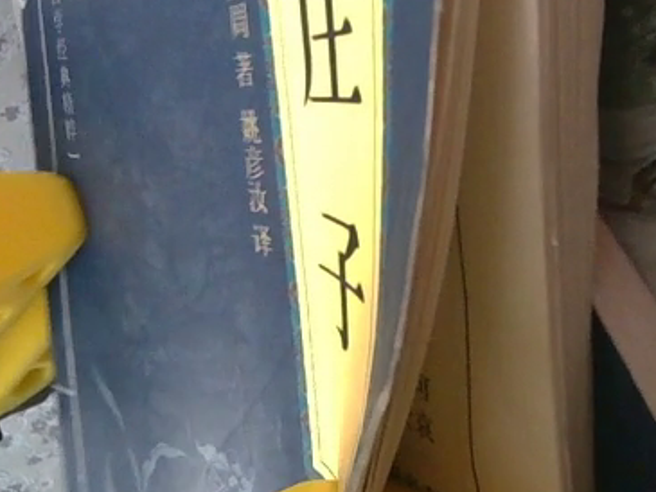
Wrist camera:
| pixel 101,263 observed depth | 141 millimetres |
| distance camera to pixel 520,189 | 61 millimetres |
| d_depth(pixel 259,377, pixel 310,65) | 29 millimetres |
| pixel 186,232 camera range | 113 millimetres |
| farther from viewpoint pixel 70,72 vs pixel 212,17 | pixel 70,72 |
